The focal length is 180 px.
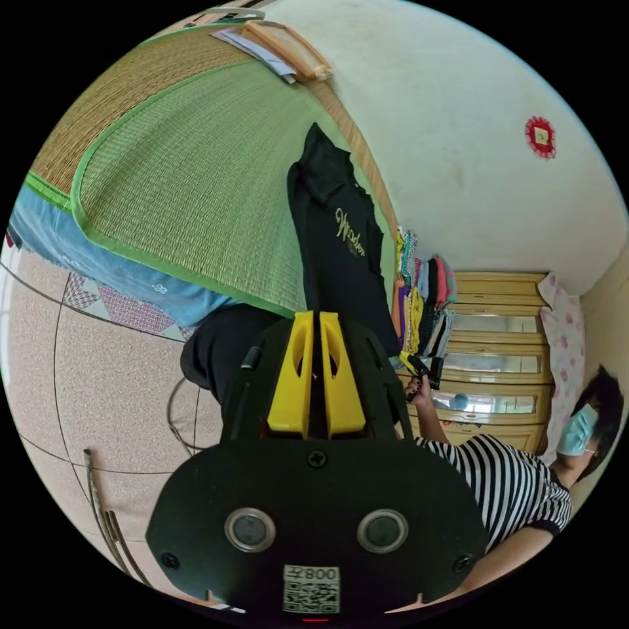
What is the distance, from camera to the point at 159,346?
0.469 metres

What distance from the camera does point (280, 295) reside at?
0.256m

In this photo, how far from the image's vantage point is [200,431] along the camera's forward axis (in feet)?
1.907

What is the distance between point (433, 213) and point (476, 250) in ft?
1.836

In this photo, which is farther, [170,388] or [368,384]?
[170,388]

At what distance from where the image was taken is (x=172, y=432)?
48.2 centimetres

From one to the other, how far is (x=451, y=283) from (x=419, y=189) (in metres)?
0.716

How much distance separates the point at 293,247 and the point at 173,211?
180mm

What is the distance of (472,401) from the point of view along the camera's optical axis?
106.2 centimetres

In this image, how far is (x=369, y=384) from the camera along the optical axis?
0.249ft

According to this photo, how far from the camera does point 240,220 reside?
0.199 metres

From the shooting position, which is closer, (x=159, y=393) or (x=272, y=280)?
(x=272, y=280)

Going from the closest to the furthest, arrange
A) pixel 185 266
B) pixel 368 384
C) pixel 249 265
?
pixel 368 384 < pixel 185 266 < pixel 249 265

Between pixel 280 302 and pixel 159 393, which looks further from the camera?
pixel 159 393

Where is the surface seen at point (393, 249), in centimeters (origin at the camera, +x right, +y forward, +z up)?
(42.6, 94.1, 39.4)

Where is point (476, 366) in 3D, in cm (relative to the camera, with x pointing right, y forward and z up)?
(127.2, 112.0, -36.8)

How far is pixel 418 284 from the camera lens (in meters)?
1.215

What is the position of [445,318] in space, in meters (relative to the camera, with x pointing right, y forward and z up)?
(0.869, 1.081, 0.011)

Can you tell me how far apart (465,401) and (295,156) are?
174.9 centimetres

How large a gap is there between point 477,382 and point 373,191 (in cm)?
152.9

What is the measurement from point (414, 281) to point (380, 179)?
68.8cm

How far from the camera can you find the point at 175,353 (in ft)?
1.698

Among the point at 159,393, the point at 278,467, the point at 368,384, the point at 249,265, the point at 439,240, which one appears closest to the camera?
the point at 278,467
